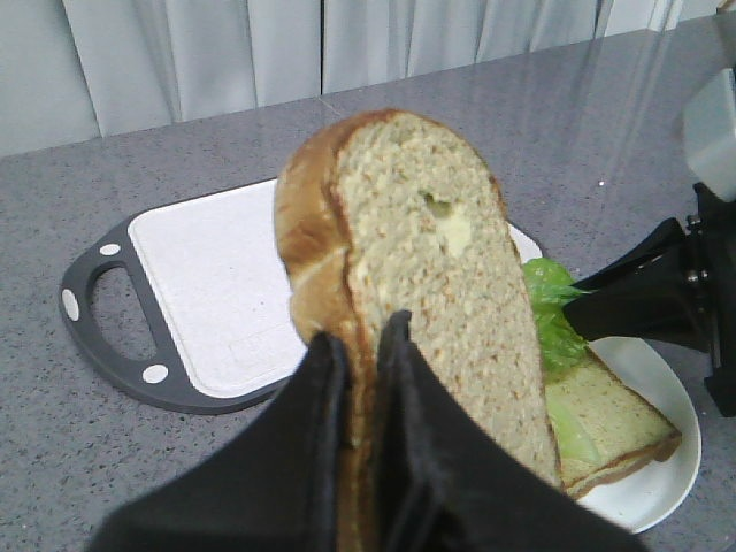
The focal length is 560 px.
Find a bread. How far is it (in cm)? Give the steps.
Location: (629, 431)
Edges: (579, 365), (628, 474)
Apparent span = √((628 - 579)² + (474 - 365)²) = 120 px
True span ≈ 6.7 cm
Depth = focal length × true span / apparent span = 560 × 6.7 / 120 = 31.3 cm
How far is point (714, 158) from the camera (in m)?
0.22
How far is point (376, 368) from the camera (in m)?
0.11
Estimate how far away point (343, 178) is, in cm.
12.5
